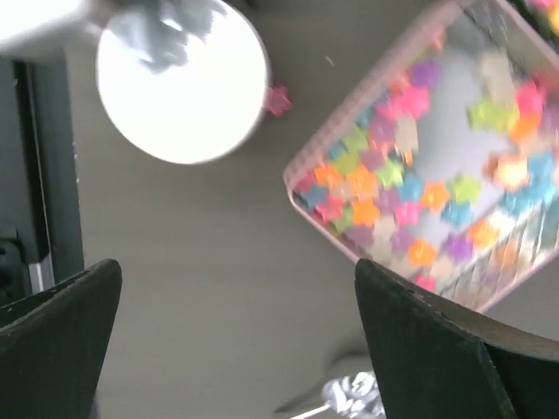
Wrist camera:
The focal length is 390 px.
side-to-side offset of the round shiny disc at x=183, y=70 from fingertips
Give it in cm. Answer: left 2.7
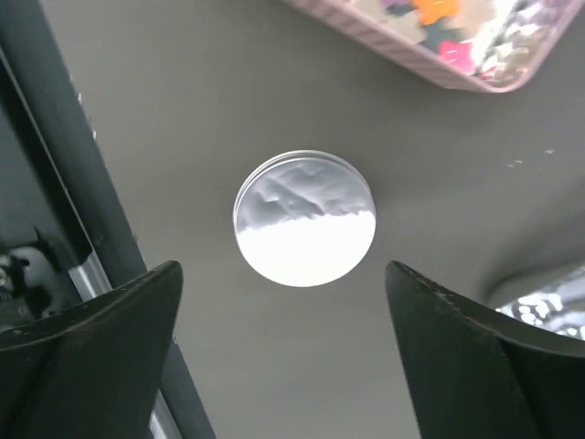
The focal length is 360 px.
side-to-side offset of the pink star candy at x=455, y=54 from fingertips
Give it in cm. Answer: right 8.7
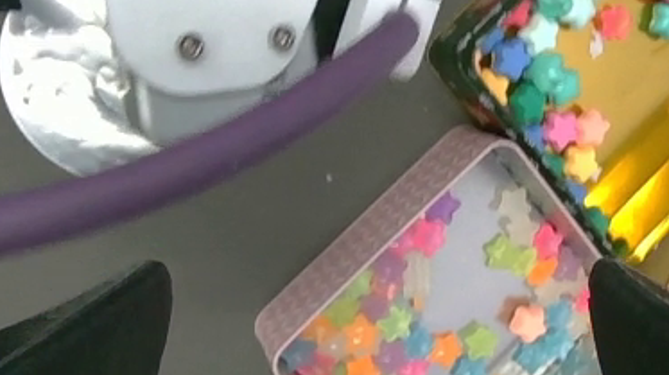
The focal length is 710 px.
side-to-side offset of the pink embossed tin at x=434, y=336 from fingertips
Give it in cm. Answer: right 2.7
